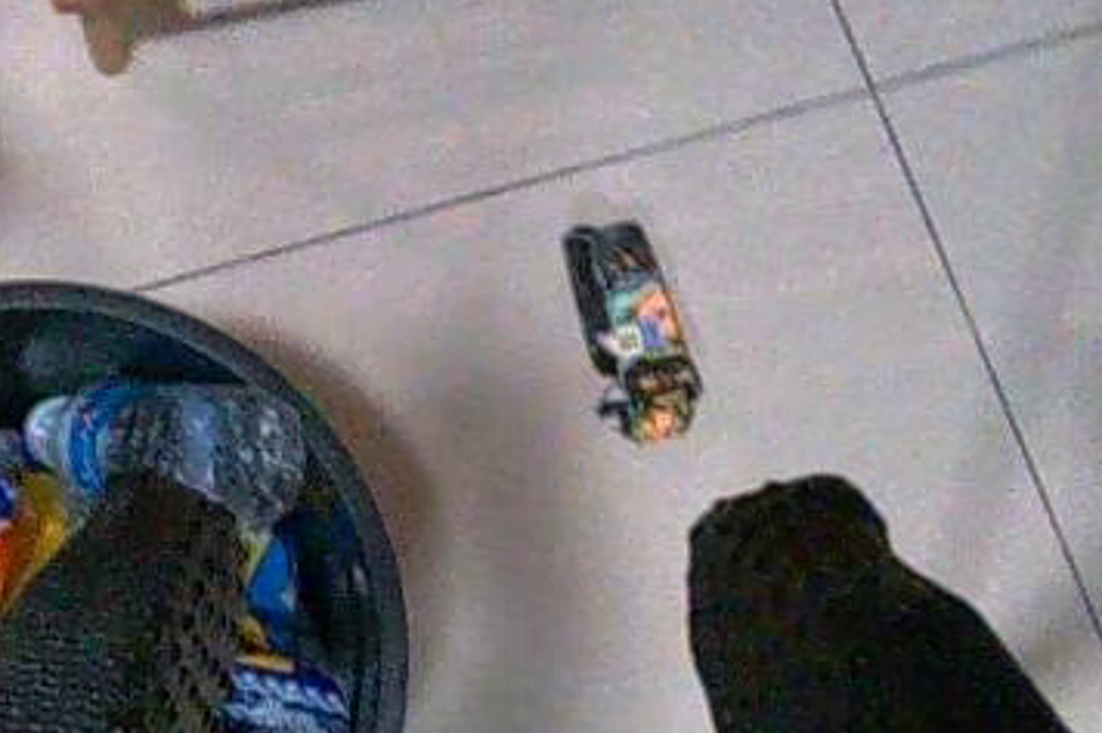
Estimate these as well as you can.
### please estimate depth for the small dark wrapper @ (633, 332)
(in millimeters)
approx. 671 mm

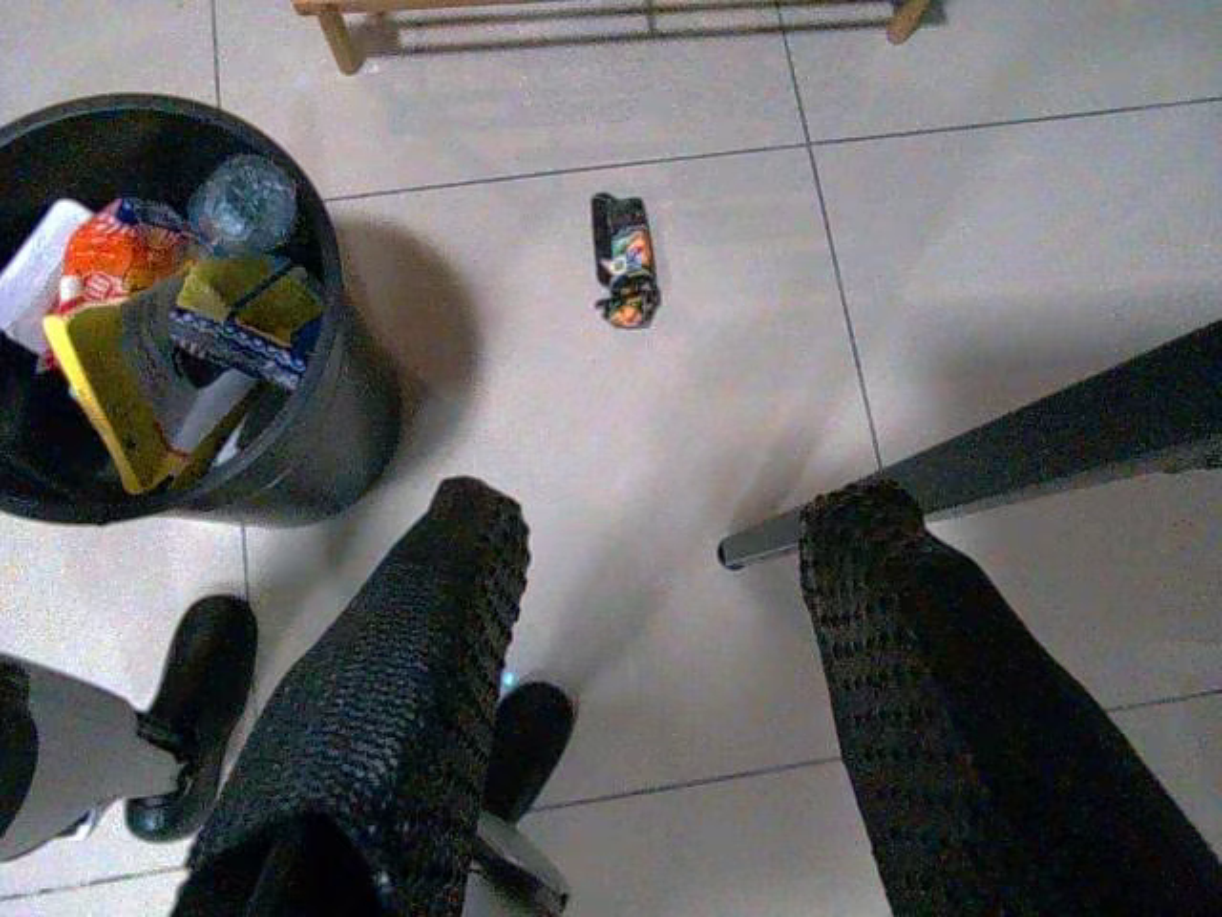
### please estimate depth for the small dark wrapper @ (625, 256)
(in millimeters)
approx. 675 mm

